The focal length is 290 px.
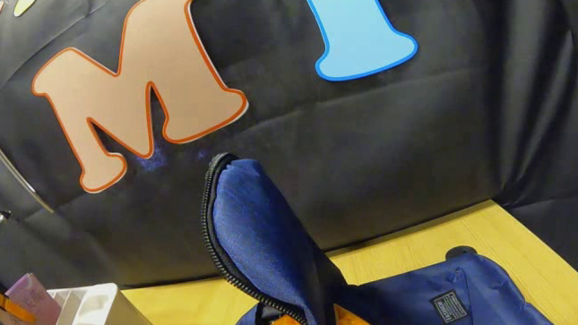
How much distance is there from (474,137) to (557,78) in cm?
23.9

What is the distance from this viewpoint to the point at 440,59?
0.379 m

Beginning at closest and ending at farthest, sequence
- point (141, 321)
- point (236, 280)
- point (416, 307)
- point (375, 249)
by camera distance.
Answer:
point (236, 280)
point (416, 307)
point (141, 321)
point (375, 249)

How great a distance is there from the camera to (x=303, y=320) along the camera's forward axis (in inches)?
4.09

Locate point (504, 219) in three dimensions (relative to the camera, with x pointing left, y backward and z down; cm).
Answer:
(-40.3, -42.0, 11.4)

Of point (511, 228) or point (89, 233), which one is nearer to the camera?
point (511, 228)

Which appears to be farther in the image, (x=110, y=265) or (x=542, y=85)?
(x=110, y=265)

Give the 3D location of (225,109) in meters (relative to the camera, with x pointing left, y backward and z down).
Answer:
(0.098, -0.426, -0.092)

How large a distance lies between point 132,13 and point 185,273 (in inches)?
24.07

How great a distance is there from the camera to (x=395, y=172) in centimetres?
45.8

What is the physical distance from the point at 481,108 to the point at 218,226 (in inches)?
18.84

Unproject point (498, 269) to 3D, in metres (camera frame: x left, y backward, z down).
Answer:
(-0.255, -0.259, 0.145)

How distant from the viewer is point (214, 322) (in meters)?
0.466

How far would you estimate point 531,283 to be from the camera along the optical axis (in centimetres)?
25.3

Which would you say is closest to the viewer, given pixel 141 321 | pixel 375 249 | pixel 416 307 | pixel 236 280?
pixel 236 280

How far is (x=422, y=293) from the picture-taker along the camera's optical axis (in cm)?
29.2

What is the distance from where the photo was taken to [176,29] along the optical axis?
0.378 metres

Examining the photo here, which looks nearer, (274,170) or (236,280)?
(236,280)

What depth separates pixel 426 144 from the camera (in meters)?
0.436

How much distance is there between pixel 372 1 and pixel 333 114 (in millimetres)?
213

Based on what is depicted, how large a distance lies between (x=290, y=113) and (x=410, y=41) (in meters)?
0.224

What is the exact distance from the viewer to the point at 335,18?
1.220 feet

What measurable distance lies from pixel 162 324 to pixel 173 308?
0.059 metres
